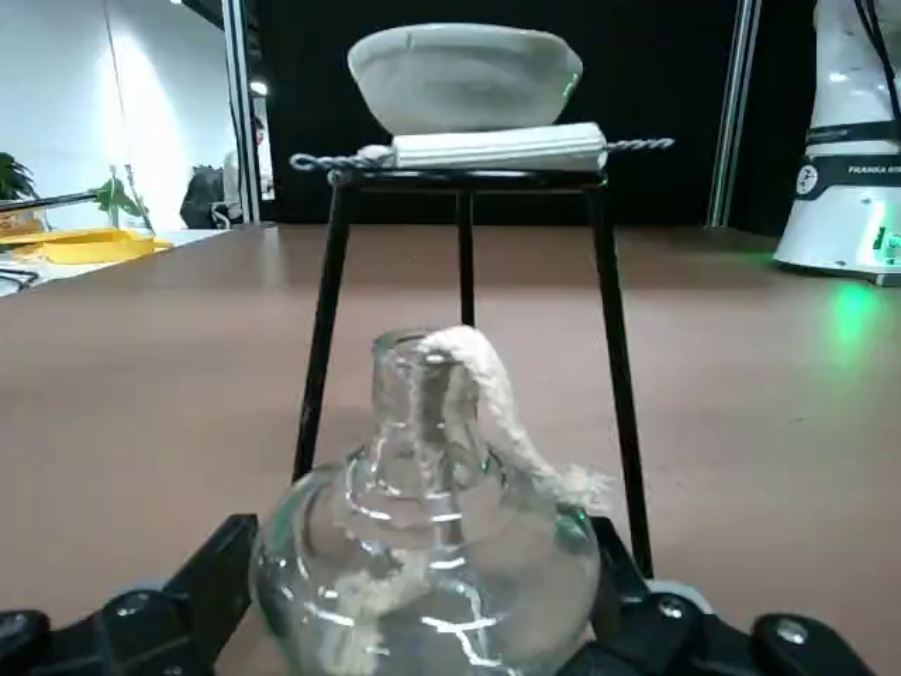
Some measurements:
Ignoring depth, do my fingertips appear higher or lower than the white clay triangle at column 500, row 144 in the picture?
Lower
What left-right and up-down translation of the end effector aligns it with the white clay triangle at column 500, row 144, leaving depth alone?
Right by 20 mm, up by 102 mm
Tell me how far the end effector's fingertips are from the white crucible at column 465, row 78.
118 mm
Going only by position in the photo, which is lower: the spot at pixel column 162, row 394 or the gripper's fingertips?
The gripper's fingertips
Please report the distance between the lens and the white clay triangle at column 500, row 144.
135 mm
